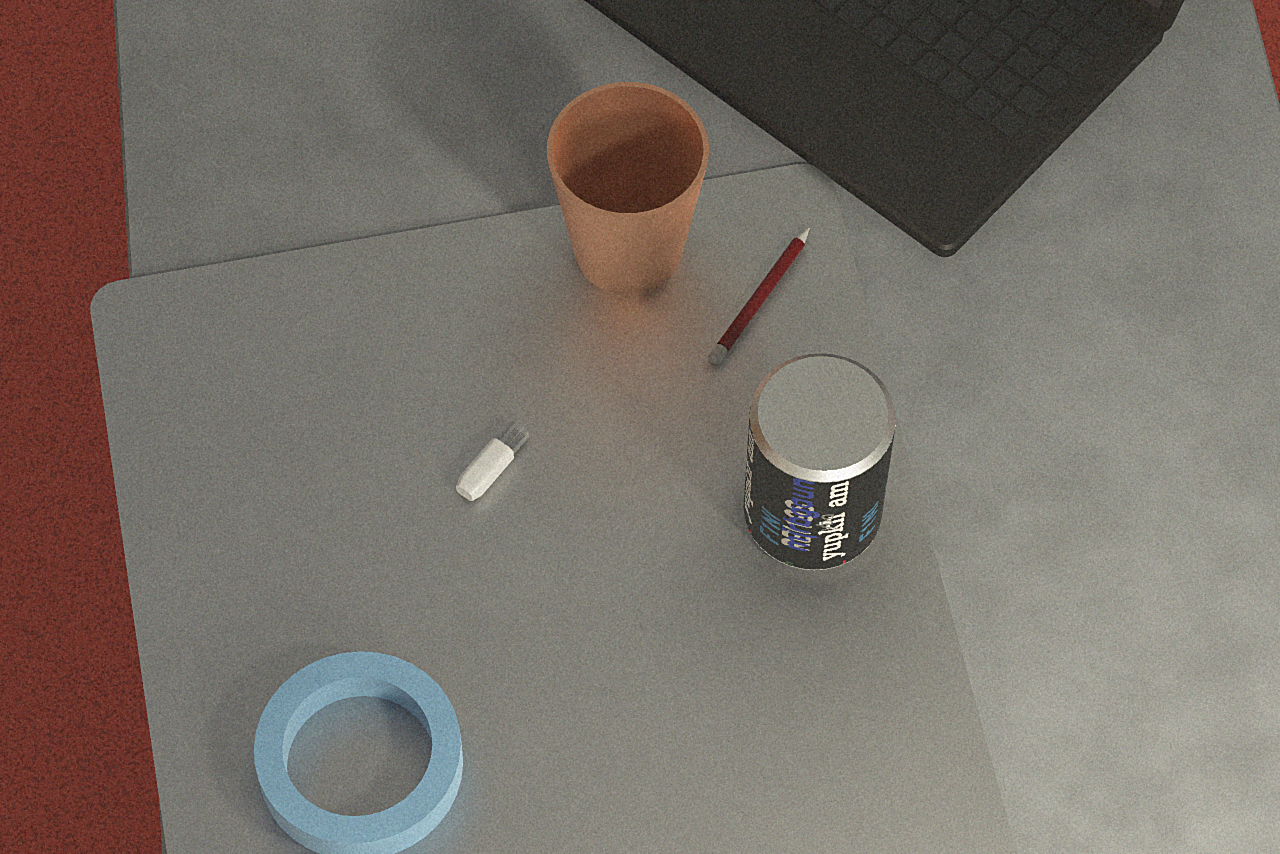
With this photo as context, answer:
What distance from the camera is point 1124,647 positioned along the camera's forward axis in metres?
1.680

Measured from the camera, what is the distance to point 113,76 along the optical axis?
110.05 inches

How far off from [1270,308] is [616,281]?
0.363m

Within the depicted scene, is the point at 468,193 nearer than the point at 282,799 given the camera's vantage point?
No

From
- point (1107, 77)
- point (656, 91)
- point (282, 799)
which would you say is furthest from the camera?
point (1107, 77)

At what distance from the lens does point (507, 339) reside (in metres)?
1.765

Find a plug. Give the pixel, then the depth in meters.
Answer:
[491, 461], 1.715 meters

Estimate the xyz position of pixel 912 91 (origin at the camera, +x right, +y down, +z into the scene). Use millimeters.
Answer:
(156, -192, 1832)

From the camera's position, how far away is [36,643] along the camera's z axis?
2.538 m

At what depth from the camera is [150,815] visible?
2.469 meters

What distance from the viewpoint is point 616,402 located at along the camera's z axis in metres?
1.746

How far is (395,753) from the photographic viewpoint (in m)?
1.648

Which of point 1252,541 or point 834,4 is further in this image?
point 834,4

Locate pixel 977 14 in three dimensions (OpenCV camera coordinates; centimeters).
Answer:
(19.6, -23.9, 185.7)

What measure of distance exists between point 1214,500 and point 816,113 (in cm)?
31.9

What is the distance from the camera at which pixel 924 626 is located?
5.520 ft

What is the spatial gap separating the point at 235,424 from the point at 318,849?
254mm

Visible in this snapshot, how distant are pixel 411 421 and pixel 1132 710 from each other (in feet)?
1.364
